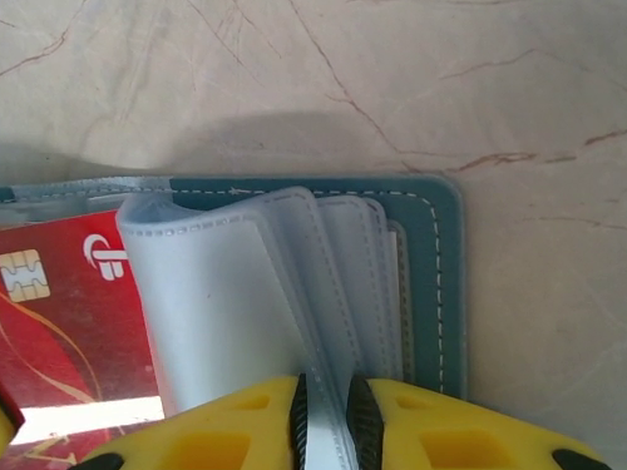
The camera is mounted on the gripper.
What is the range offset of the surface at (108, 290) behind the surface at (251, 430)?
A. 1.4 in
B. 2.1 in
A. 1.4 in
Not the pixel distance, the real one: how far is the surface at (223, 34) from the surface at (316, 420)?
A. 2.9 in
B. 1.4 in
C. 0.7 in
A. 2.9 in
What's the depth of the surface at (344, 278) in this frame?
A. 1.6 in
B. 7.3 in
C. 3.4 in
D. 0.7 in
C. 3.4 in
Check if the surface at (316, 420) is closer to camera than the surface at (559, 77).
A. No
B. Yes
A. No
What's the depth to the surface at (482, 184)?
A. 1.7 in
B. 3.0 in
B. 3.0 in
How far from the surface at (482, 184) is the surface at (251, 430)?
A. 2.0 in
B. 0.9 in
A. 2.0 in
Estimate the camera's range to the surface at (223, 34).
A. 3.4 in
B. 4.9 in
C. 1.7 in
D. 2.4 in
A. 3.4 in
